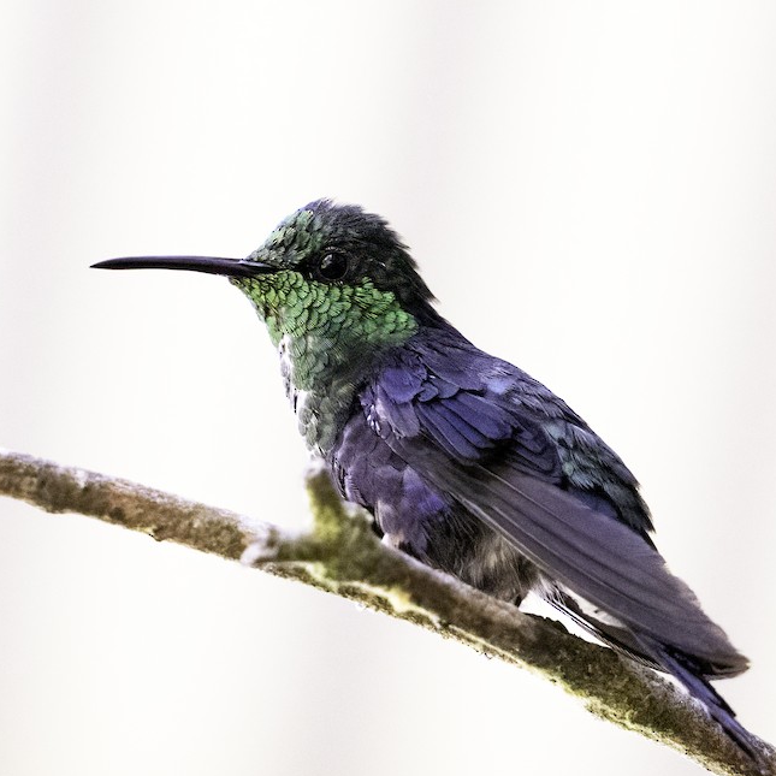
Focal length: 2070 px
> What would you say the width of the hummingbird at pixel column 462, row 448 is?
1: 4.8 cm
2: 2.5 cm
2: 2.5 cm
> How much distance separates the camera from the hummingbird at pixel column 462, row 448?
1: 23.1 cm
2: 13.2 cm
1: 23.1 cm
